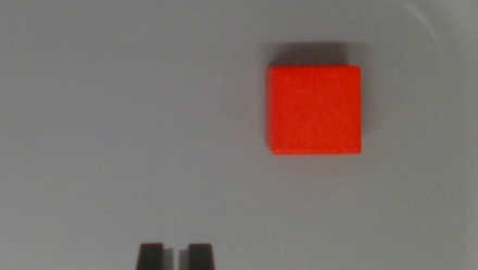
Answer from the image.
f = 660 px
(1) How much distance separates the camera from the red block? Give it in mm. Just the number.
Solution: 333
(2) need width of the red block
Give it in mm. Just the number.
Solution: 46
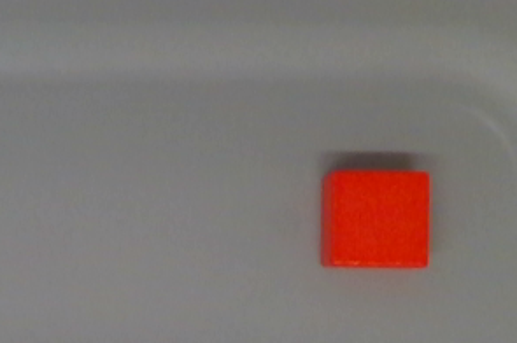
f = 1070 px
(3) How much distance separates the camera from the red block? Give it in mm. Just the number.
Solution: 492
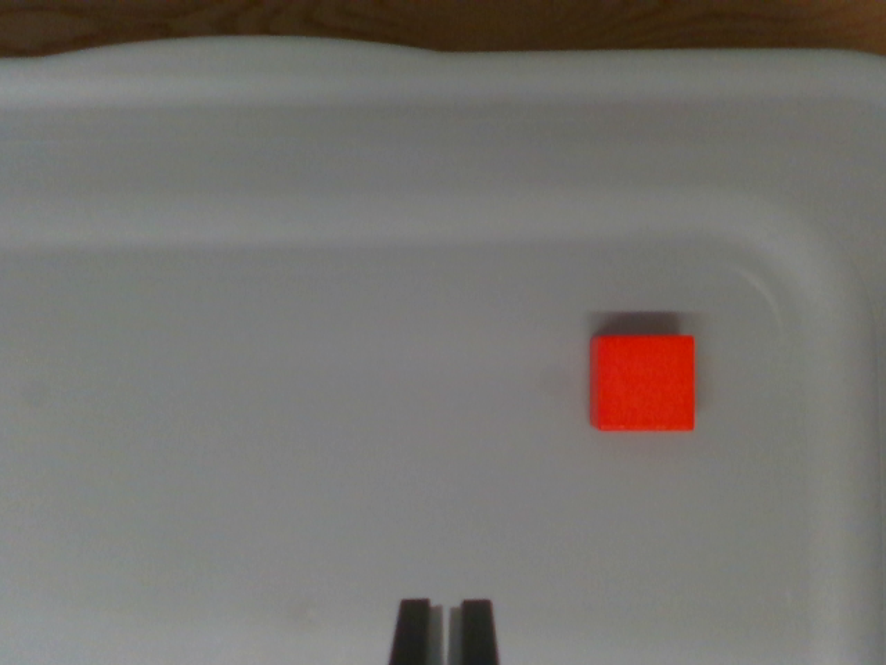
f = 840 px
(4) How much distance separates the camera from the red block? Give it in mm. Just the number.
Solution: 394
